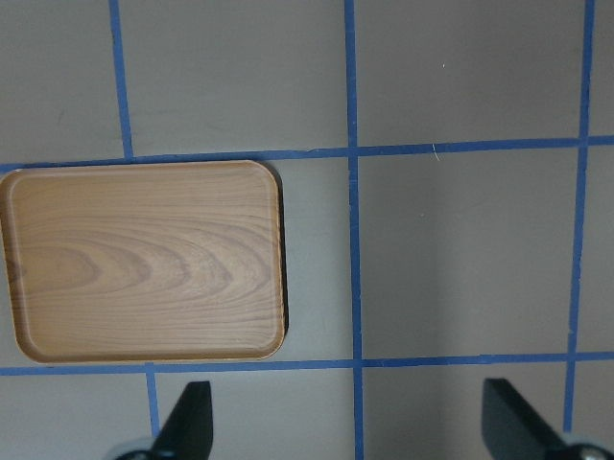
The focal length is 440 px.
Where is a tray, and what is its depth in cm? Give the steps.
Position in the image: (141, 263)
Opposite edges: (6, 268), (281, 258)
Size in the image = √((281 - 6)² + (268 - 258)²) = 275 px
Actual size ≈ 31.3 cm
Distance from the camera = focal length · actual size / size in the image = 440 · 31.3 / 275 = 50.1 cm
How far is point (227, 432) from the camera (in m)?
0.531
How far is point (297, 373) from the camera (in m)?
0.518
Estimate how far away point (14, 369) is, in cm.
52.6
